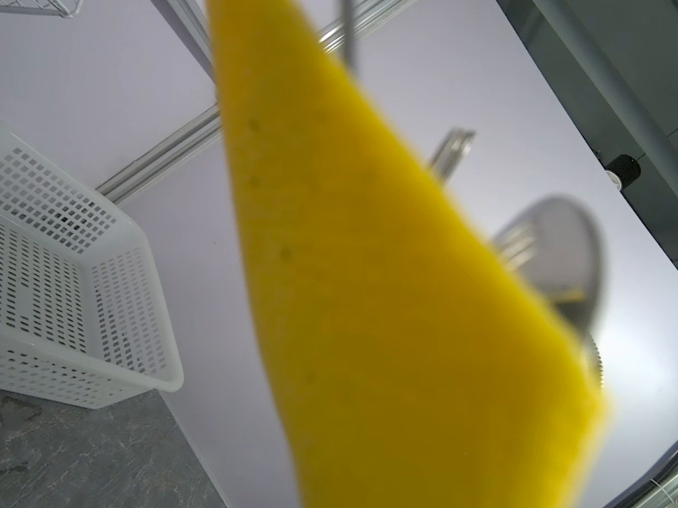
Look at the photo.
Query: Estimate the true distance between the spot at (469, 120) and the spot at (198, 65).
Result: Around 511 millimeters.
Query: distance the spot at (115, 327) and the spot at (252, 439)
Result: Around 305 millimeters.
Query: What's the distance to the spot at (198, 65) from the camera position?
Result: Around 669 millimeters.
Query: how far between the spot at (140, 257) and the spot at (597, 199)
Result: Around 867 millimeters.
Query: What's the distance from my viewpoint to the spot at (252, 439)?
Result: Around 712 millimeters.
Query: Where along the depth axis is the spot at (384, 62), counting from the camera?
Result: Around 774 millimeters.
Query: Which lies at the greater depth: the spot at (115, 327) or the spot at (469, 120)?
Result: The spot at (469, 120).
